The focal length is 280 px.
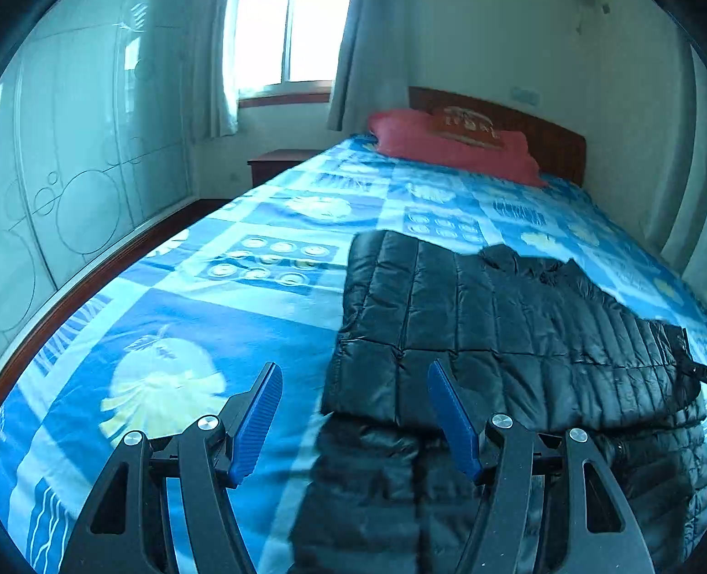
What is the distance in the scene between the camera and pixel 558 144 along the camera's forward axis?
3.786 feet

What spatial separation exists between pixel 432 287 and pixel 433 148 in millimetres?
1038

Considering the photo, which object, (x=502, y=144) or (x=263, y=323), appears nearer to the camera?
(x=263, y=323)

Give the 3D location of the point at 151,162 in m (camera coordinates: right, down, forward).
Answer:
(-1.398, -0.880, 1.427)

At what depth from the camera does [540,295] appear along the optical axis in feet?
0.809

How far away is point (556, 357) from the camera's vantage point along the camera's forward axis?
182 mm

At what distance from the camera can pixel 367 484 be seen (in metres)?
0.124

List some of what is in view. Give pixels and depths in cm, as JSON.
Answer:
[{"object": "red pillow", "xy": [449, 146], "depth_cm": 104.8}, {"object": "cushion", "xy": [467, 122], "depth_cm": 104.0}, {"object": "dark jacket", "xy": [512, 337], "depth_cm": 19.9}]

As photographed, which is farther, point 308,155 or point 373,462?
point 308,155

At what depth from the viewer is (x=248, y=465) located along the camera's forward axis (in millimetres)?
66

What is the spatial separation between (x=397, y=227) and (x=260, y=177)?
1.238 meters

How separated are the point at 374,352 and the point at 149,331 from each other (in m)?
0.225

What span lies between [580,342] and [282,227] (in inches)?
17.23

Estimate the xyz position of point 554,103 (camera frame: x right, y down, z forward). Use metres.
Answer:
(1.194, -1.119, 1.069)

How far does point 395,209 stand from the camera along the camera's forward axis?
1.806 feet

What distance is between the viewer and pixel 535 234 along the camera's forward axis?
0.525 m

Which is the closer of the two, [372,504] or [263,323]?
[372,504]

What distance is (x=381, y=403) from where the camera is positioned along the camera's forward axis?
158 mm
